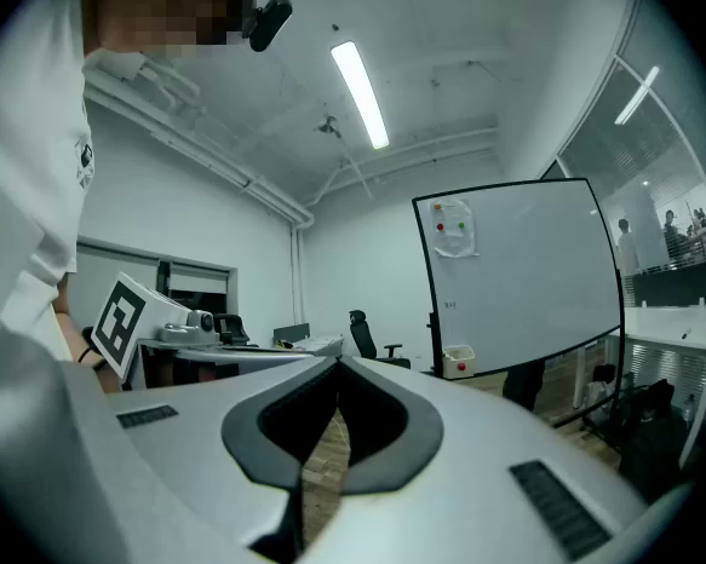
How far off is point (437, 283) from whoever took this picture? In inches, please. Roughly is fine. Approximately 32in
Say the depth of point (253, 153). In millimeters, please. Approximately 2188mm
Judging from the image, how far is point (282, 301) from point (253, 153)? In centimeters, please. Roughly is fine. Approximately 242cm
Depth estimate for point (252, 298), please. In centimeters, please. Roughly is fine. Approximately 227cm
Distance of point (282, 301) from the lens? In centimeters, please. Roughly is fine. Approximately 282cm
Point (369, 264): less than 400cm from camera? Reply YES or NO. YES
